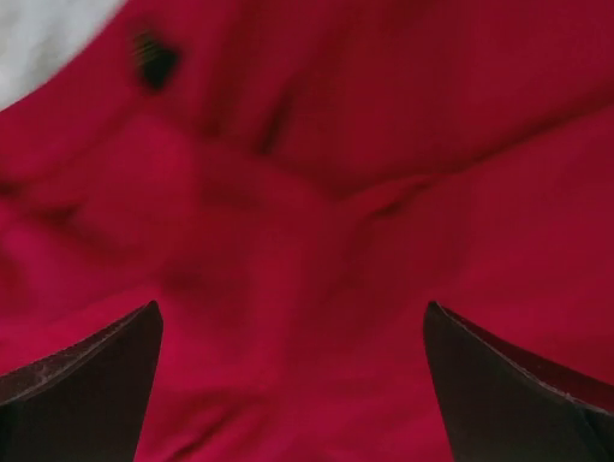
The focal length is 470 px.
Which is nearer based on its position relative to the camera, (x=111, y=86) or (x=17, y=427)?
(x=17, y=427)

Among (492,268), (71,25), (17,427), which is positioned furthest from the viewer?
(492,268)

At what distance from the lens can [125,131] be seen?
0.152 m

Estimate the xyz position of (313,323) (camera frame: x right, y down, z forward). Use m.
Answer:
(0.002, 0.034, 0.172)

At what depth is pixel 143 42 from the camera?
0.147m

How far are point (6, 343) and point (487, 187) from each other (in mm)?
186

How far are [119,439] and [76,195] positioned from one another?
8.6 centimetres

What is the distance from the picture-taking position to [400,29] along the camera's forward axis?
148 millimetres

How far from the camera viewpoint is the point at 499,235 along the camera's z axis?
0.166 metres

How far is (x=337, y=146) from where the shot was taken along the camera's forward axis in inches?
6.19

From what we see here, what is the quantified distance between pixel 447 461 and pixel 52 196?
184 mm

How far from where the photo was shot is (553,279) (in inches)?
6.70

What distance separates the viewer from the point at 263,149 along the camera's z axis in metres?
0.157

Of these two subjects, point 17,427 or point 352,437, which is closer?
point 17,427

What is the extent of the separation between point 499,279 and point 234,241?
0.096 metres

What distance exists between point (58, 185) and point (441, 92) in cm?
13.1

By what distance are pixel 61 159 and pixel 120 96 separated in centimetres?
3.0

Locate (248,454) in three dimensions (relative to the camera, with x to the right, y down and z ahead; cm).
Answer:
(-2.4, 9.2, 18.8)

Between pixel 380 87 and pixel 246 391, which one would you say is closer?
pixel 380 87

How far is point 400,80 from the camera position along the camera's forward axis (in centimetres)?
15.1

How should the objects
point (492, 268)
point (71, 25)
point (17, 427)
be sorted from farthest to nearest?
point (492, 268) → point (71, 25) → point (17, 427)

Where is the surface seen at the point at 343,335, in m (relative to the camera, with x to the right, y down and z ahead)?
(0.013, 0.039, 0.174)

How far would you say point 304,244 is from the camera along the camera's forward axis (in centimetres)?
16.4
